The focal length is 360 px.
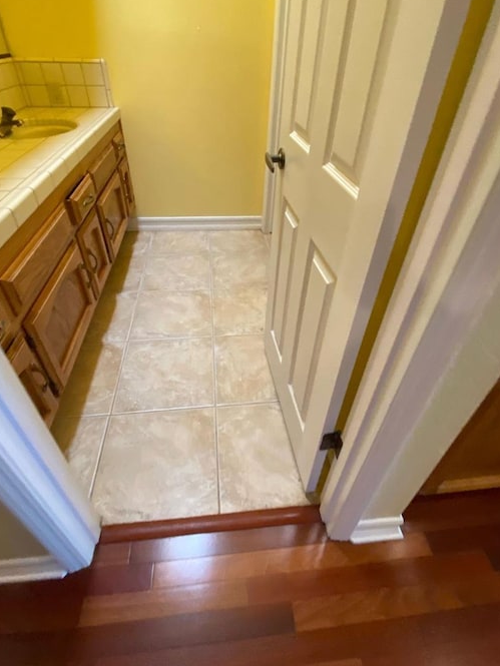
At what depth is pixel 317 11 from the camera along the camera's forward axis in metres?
0.75

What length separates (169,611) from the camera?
3.37 ft

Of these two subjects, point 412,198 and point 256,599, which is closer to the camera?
point 412,198

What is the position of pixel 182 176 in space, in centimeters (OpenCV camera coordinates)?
(-47, -110, 242)

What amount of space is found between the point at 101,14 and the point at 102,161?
86 centimetres

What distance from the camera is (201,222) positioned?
263cm

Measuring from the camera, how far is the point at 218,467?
1.32 m

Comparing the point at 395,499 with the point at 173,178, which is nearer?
the point at 395,499

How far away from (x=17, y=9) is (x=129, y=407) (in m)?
2.17

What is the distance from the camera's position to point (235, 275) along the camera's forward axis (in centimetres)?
223

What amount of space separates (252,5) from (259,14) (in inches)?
2.2

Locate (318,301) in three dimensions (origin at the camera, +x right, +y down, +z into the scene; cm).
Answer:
(18, -9, 93)

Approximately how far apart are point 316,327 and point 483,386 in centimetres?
40

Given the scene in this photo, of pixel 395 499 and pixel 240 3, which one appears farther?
pixel 240 3

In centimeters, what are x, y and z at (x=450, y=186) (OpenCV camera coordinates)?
(27, -20, 47)

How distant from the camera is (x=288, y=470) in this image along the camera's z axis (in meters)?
1.31

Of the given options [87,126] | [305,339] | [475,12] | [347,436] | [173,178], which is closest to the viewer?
[475,12]

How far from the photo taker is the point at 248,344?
1.78 metres

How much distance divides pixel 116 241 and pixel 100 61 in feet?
3.35

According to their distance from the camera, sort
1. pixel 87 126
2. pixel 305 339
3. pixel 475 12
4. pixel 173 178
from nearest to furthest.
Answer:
pixel 475 12, pixel 305 339, pixel 87 126, pixel 173 178

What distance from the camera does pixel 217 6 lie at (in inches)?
72.8

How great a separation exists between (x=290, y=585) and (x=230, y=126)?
7.84 feet

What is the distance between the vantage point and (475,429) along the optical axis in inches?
37.5
